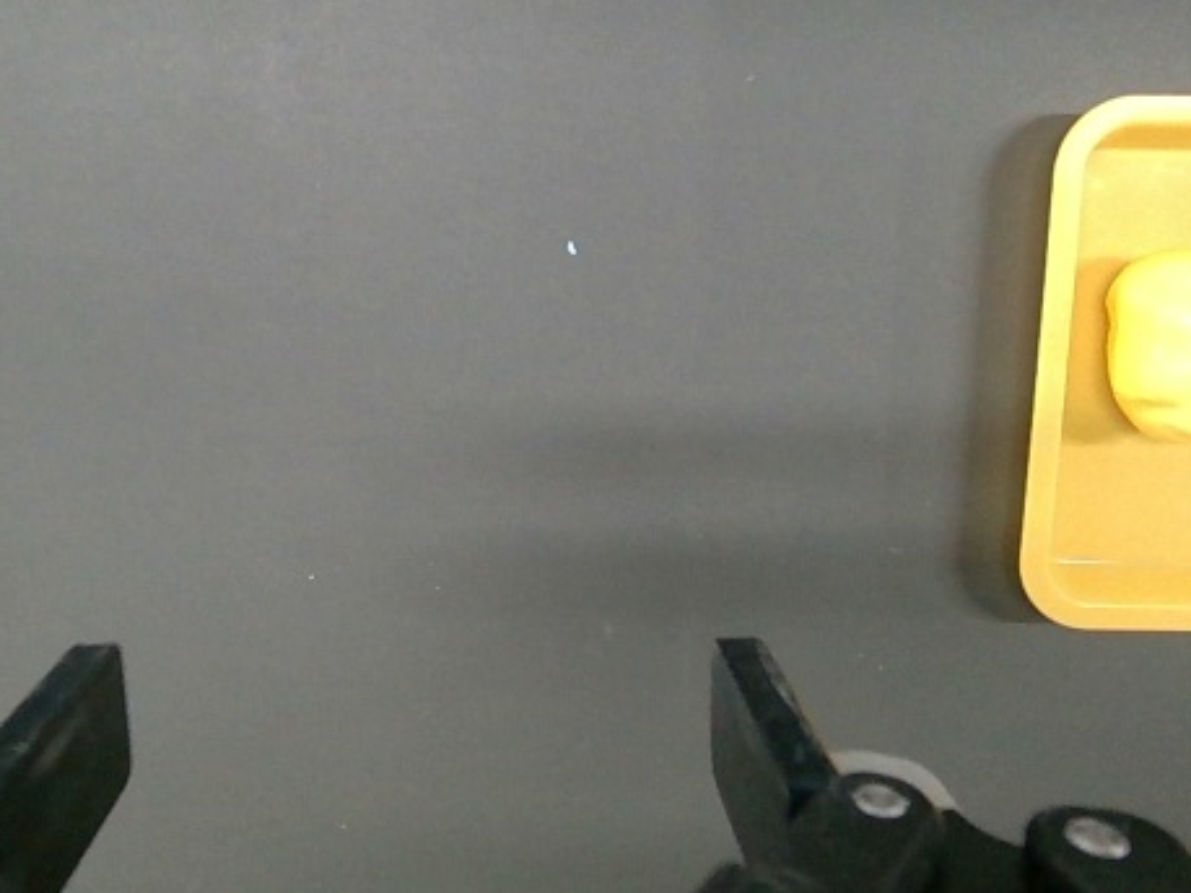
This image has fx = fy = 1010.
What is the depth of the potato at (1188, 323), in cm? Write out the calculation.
Actual size ~ 9.0 cm
Edge pixels: (1188, 250), (1188, 440)
Size in pixels = 440 - 250 = 190 px
Depth = focal length * actual size / size in pixels = 1010 * 9.0 / 190 = 47.8 cm
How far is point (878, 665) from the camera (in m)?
0.54
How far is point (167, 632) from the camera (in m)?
0.54
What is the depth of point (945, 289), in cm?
51.0
